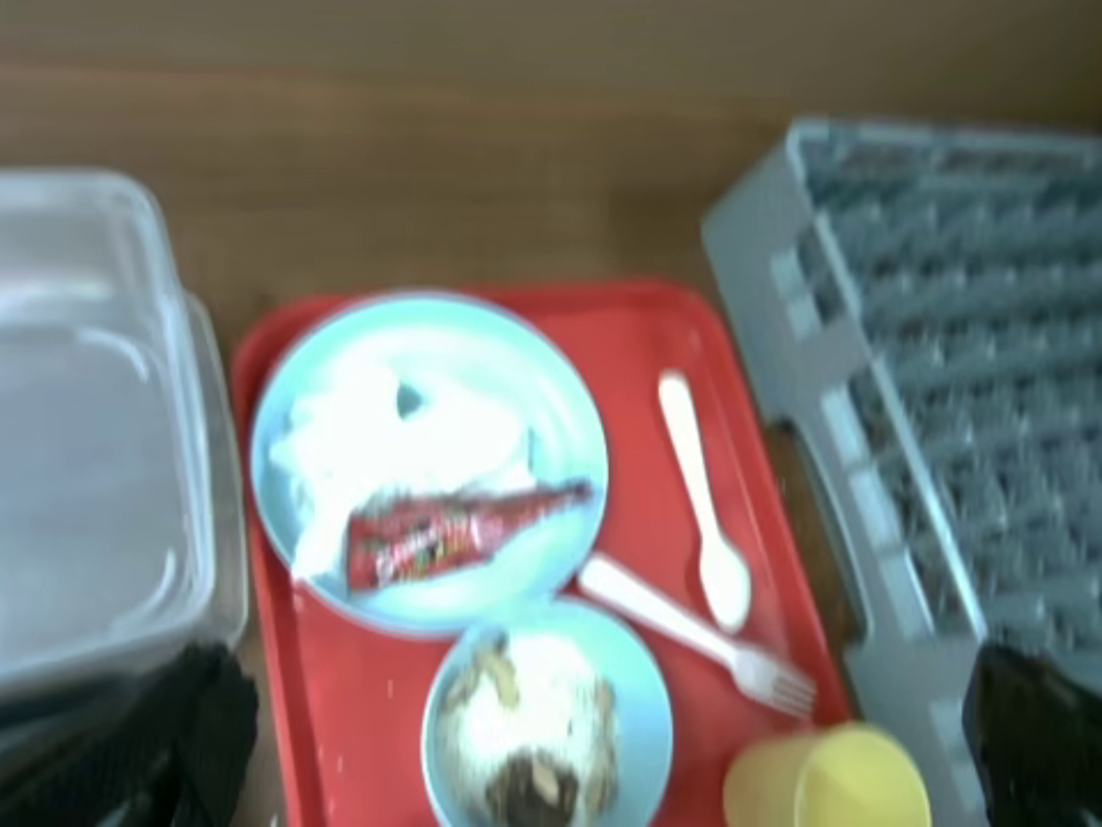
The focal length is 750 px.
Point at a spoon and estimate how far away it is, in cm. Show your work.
Position in the image: (724, 566)
Edges: (660, 379), (740, 626)
Apparent size = √((740 - 660)² + (626 - 379)²) = 260 px
Actual size ≈ 15.7 cm
Depth = focal length · actual size / apparent size = 750 · 15.7 / 260 = 45.3 cm
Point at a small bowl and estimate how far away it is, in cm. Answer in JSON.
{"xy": [616, 653], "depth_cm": 38.7}
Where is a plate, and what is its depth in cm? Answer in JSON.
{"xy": [437, 334], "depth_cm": 42.3}
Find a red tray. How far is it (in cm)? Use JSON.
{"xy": [632, 329], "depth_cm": 48.9}
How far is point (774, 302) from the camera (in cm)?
48.7
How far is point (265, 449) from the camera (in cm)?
36.1
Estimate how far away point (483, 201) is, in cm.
48.6
